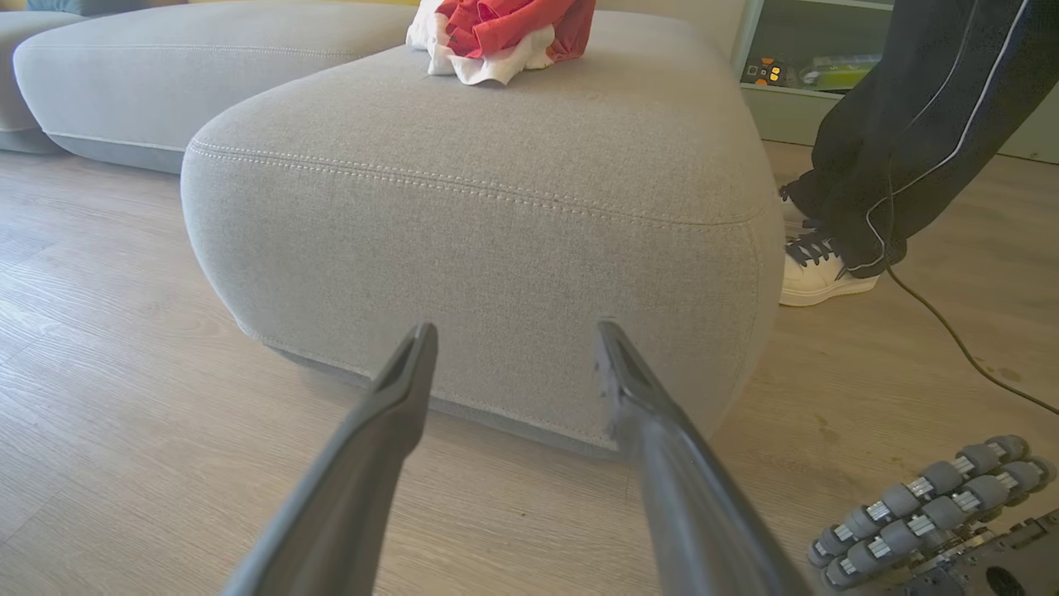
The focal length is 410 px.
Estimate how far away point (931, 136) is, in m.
0.516
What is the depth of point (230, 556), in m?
0.388
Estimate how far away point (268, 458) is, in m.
0.470
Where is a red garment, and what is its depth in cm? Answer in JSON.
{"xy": [496, 34], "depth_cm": 34.7}
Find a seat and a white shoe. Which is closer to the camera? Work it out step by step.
Seat: at (496, 208), depth ≈ 28.5 cm
White shoe: at (819, 277), depth ≈ 71.3 cm
Compare the depths: 28.5 < 71.3
Closer: seat
